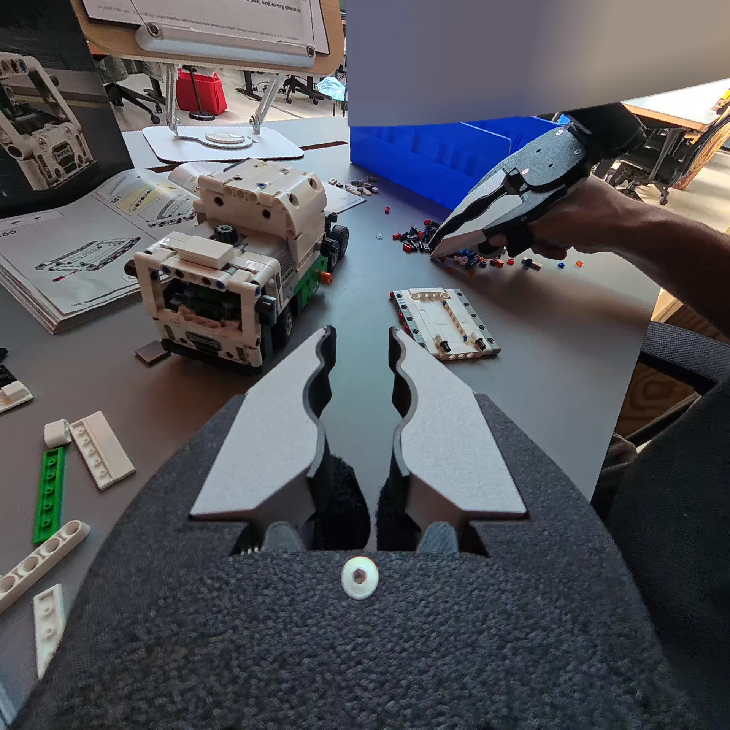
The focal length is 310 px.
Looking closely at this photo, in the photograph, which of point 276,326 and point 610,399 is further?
point 610,399

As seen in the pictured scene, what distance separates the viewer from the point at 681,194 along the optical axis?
137.83 inches

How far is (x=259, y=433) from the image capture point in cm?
8.1

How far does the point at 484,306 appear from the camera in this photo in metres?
0.308

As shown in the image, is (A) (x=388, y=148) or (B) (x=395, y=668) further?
(A) (x=388, y=148)

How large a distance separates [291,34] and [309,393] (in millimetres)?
558

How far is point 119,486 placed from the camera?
0.520ft

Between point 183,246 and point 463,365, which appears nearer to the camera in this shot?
point 183,246

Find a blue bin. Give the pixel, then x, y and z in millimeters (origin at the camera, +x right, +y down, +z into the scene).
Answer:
(434, 158), at (98, -291, 432)

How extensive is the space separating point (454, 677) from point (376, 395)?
17.9cm

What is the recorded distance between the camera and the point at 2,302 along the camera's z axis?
0.227 meters

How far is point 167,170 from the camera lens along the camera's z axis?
0.420 m

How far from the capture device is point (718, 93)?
2.377 meters

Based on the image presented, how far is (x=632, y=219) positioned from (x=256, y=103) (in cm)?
482.8

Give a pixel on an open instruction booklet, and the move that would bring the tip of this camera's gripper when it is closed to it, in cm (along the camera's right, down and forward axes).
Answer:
[79, 245], offset (-26.0, -9.5, 12.6)

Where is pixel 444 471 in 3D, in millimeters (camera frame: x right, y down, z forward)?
(19, 25, 72)

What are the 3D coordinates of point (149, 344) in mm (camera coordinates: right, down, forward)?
(-152, -15, 217)

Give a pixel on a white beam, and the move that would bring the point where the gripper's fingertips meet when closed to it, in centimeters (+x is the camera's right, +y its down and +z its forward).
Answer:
[39,560], offset (-13.6, 9.7, -2.4)

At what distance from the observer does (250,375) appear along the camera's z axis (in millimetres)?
203

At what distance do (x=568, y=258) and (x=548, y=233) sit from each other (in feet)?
0.418

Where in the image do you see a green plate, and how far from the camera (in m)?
[49,494], 0.150 m
